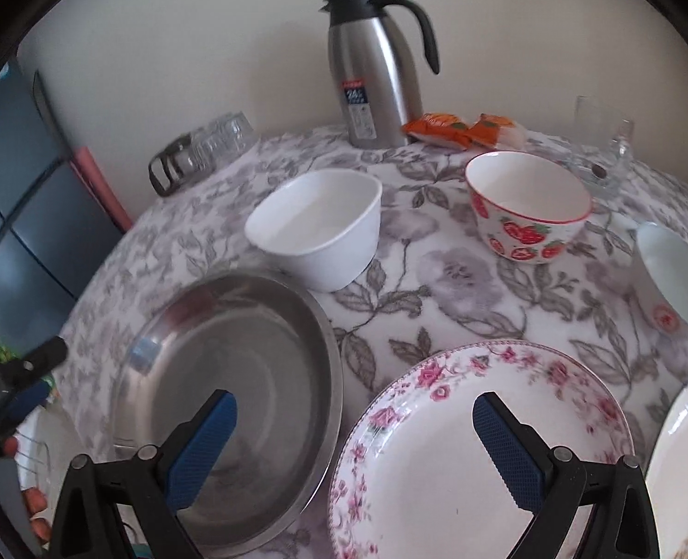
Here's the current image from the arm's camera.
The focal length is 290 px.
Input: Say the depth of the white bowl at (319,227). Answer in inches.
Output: It's 11.7 inches away.
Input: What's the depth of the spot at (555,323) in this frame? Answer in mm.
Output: That's 165 millimeters.
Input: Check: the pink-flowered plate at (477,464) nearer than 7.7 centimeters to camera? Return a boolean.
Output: False
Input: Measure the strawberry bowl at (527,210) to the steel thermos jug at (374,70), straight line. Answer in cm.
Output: Somewhere around 27.0 centimeters.
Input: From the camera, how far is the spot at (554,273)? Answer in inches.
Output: Roughly 7.6 inches.
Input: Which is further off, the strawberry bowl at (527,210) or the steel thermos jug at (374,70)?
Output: The steel thermos jug, by depth.
